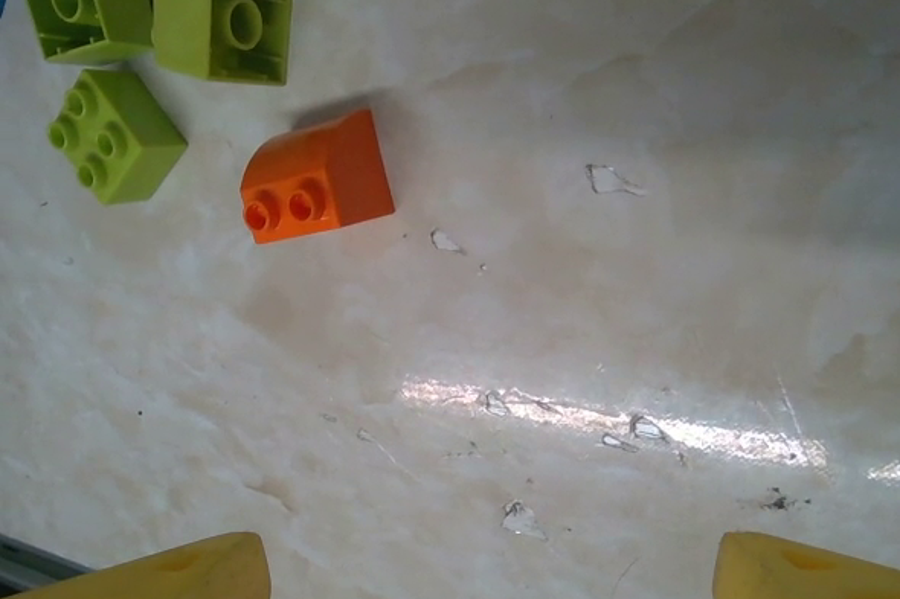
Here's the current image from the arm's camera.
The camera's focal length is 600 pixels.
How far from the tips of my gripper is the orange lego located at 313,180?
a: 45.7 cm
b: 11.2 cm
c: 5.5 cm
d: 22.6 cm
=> b
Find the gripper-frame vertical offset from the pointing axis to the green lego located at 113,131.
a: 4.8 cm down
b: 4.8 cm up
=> b
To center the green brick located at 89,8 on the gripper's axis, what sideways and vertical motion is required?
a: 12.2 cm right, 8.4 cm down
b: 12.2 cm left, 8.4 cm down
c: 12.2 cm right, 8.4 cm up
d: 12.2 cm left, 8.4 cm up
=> d
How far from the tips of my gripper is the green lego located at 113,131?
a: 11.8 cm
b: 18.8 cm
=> b
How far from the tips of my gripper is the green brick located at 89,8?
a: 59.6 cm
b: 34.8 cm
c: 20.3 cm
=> c
